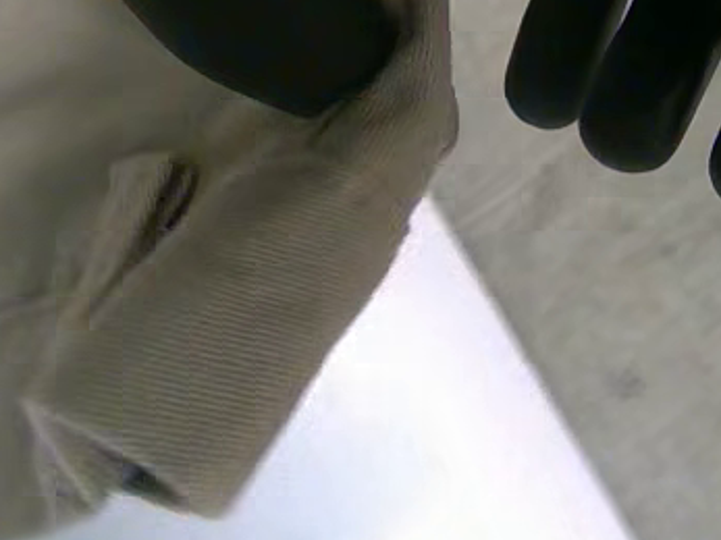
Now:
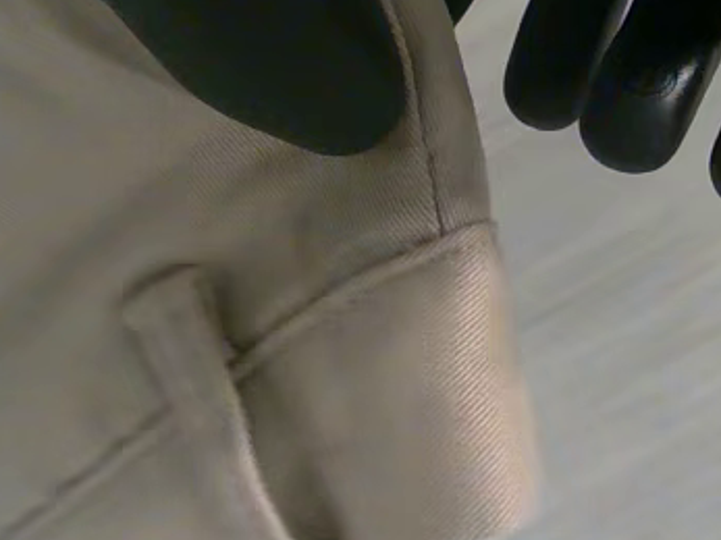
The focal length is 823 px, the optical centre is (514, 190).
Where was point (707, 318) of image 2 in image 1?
out of view
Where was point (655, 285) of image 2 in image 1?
out of view
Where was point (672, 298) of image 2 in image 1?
out of view
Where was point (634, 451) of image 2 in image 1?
out of view
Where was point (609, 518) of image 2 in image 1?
out of view
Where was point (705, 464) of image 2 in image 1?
out of view
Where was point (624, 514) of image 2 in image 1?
out of view
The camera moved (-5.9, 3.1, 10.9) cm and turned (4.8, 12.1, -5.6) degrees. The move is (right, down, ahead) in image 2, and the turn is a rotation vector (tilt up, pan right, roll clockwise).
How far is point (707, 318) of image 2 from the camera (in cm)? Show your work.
In image 1: out of view, so can't triangulate
Estimated depth ≈ 57.1 cm
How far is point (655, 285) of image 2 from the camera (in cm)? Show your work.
In image 1: out of view, so can't triangulate
Estimated depth ≈ 58.2 cm
